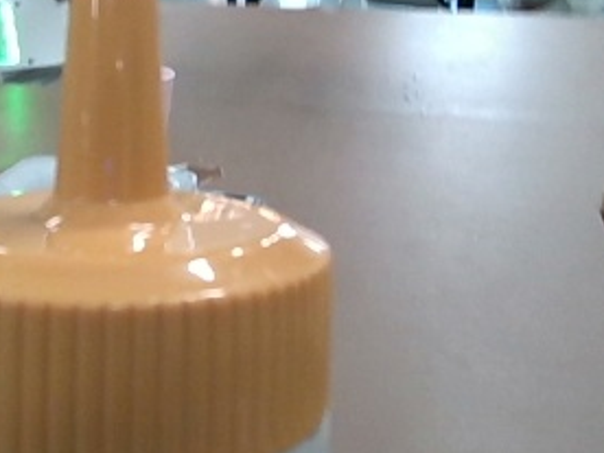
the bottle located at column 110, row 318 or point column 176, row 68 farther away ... point column 176, row 68
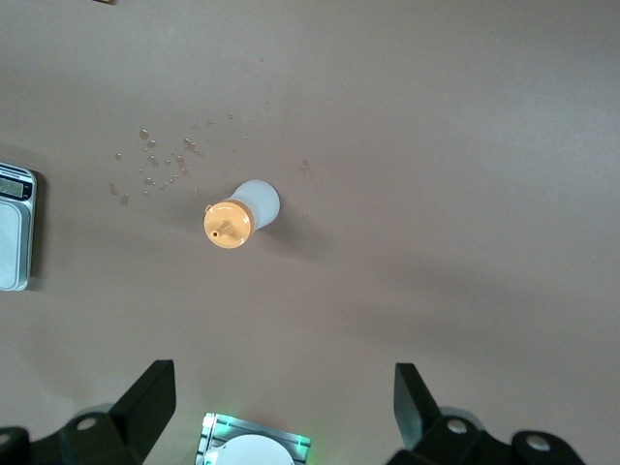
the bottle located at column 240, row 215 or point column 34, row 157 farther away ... point column 34, row 157
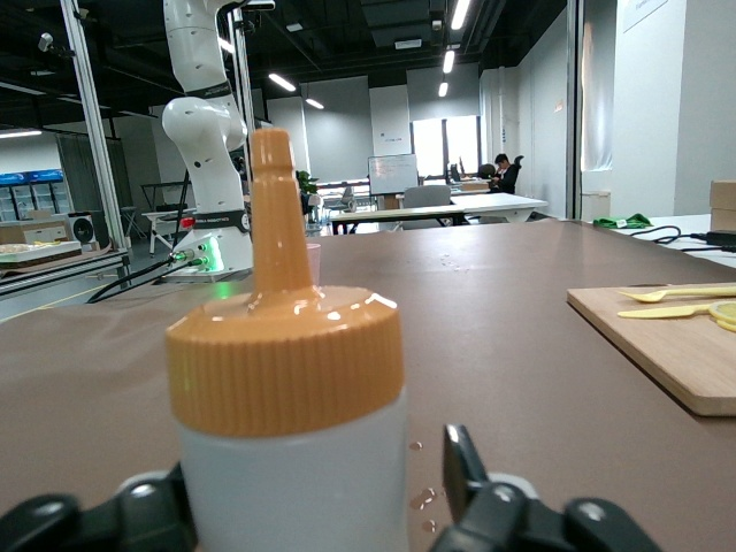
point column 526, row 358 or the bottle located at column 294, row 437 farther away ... point column 526, row 358
